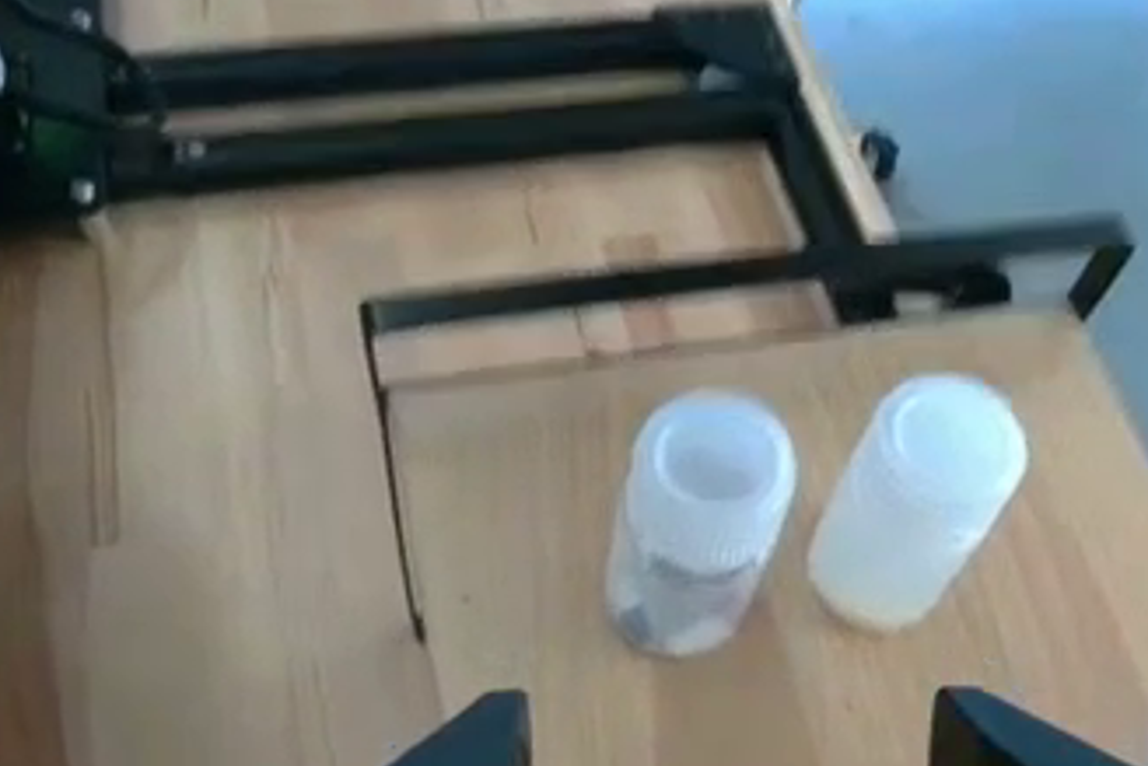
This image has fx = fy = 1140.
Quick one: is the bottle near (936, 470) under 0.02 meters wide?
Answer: No.
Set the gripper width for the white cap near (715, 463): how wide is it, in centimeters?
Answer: That'd be about 3.1 centimeters.
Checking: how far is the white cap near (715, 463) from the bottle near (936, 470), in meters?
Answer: Looks like 0.045 meters.
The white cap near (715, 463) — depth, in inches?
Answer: Depth: 8.7 inches.
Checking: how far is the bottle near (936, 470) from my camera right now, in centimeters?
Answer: The depth is 22.8 centimeters.
